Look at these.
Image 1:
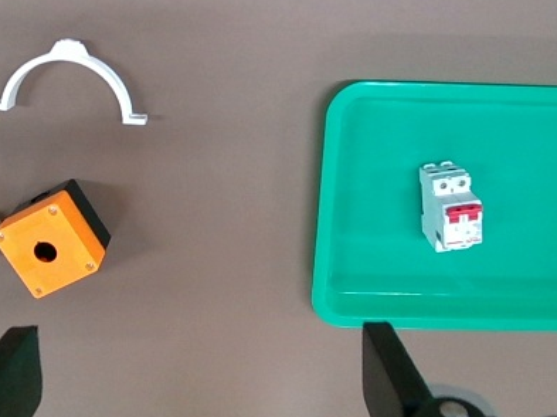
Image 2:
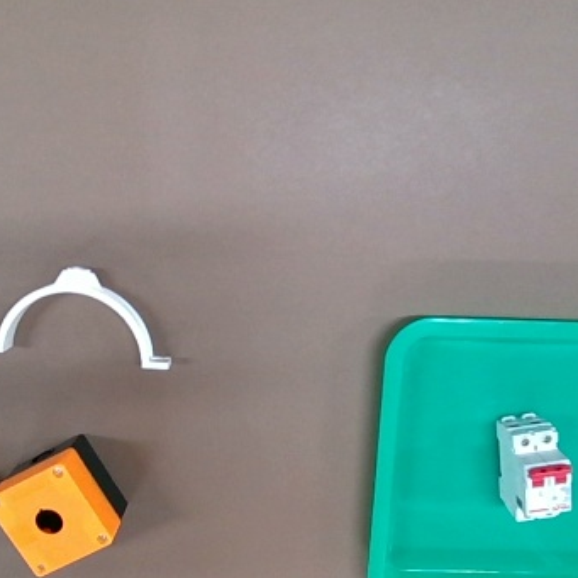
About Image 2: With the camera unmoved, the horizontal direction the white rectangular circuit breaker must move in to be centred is left.
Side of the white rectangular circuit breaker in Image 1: right.
